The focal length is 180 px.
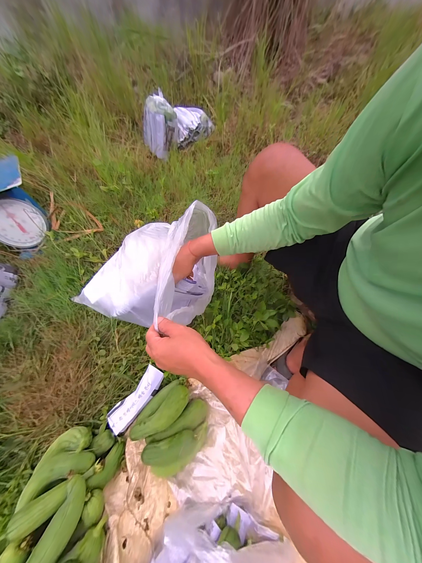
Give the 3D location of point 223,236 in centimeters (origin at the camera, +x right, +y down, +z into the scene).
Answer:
(2.7, -9.8, 39.3)

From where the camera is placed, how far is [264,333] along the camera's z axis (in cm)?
62.9

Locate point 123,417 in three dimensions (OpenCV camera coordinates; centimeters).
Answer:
(-24.9, 38.7, 51.3)

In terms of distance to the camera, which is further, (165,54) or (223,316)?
(165,54)

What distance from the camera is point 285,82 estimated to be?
153.4cm

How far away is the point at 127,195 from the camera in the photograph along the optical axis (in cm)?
92.1

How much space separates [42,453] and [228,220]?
1079mm

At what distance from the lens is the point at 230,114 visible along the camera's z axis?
1432 millimetres

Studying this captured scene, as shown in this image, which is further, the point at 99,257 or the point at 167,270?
the point at 99,257

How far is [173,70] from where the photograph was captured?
5.293ft

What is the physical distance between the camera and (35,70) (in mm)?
1205

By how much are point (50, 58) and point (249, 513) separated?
97.53 inches

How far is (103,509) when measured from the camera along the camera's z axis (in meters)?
0.422

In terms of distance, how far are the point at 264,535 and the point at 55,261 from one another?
1.091 metres

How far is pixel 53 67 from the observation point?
3.963 ft

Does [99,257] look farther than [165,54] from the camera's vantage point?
No

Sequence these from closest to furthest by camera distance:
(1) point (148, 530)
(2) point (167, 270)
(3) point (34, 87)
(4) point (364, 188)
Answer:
(4) point (364, 188) < (2) point (167, 270) < (1) point (148, 530) < (3) point (34, 87)

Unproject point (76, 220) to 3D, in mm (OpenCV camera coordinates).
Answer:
(-611, -276, 817)

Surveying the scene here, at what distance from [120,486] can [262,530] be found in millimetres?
368

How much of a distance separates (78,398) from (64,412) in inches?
2.13

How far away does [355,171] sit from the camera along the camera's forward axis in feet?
0.710

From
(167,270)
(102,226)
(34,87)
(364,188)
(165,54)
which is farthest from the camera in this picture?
(165,54)

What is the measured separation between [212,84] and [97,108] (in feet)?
3.671
